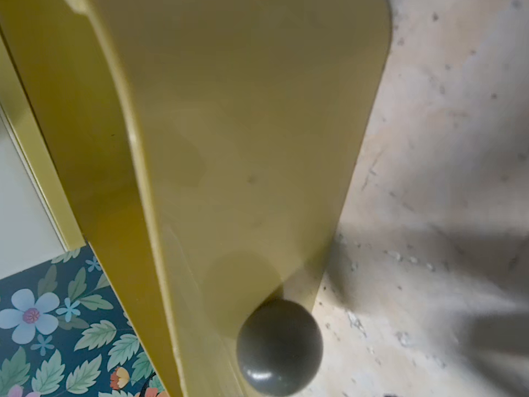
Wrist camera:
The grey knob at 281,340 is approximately 27 millimeters in width.
